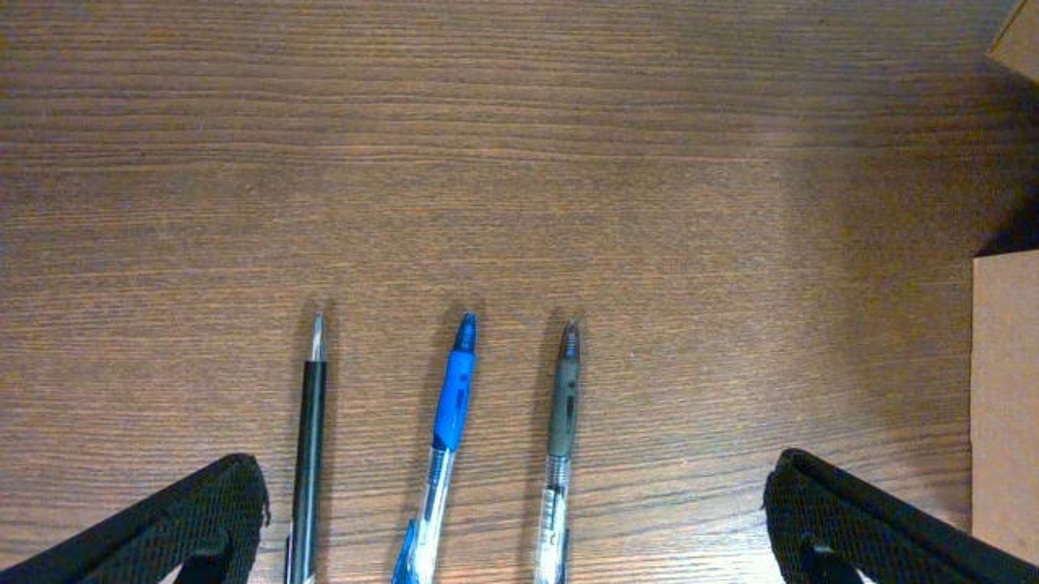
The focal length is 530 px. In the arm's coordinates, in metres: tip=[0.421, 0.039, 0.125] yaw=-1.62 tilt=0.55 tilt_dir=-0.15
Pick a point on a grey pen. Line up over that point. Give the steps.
Grey pen: pixel (560, 422)
Going straight down, the gripper lands at: (497, 398)
Error right in the picture ≈ 0.027 m
Error up in the picture ≈ -0.010 m
Picture right, in the arm's axes = (cos(yaw), sin(yaw)) = (cos(-1.62), sin(-1.62)) = (-0.049, -0.999)
Picture up, in the arm's axes = (-sin(yaw), cos(yaw)) = (0.999, -0.049)
Move = error right · picture right + error up · picture up = 0.027 · (-0.049, -0.999) + (-0.010) · (0.999, -0.049) = (-0.011, -0.026) m
New position = tip + move = (0.421, 0.039) + (-0.011, -0.026) = (0.410, 0.013) m
Length of the move = √((-0.011)² + (-0.026)²) = 0.028 m
Lined up already (within 0.02 m)? 0.028 ≥ 0.02, so no
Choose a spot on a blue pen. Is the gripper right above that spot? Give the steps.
Blue pen: pixel (452, 430)
Going straight down, the gripper lands at: (497, 398)
Error right in the picture ≈ -0.018 m
Error up in the picture ≈ -0.012 m
Picture right, in the arm's axes = (cos(yaw), sin(yaw)) = (cos(-1.62), sin(-1.62)) = (-0.049, -0.999)
Picture up, in the arm's axes = (-sin(yaw), cos(yaw)) = (0.999, -0.049)
Move = error right · picture right + error up · picture up = -0.018 · (-0.049, -0.999) + (-0.012) · (0.999, -0.049) = (-0.011, 0.019) m
New position = tip + move = (0.421, 0.039) + (-0.011, 0.019) = (0.410, 0.058) m
Length of the move = √((-0.011)² + 0.019²) = 0.022 m
Lined up (within 0.02 m)? 0.022 ≥ 0.02, so no
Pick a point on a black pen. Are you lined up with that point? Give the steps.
Black pen: pixel (309, 438)
Going straight down, the gripper lands at: (497, 398)
Error right in the picture ≈ -0.077 m
Error up in the picture ≈ -0.017 m
Picture right, in the arm's axes = (cos(yaw), sin(yaw)) = (cos(-1.62), sin(-1.62)) = (-0.049, -0.999)
Picture up, in the arm's axes = (-sin(yaw), cos(yaw)) = (0.999, -0.049)
Move = error right · picture right + error up · picture up = -0.077 · (-0.049, -0.999) + (-0.017) · (0.999, -0.049) = (-0.013, 0.078) m
New position = tip + move = (0.421, 0.039) + (-0.013, 0.078) = (0.408, 0.117) m
Length of the move = √((-0.013)² + 0.078²) = 0.079 m
Lined up (within 0.02 m)? 0.079 ≥ 0.02, so no
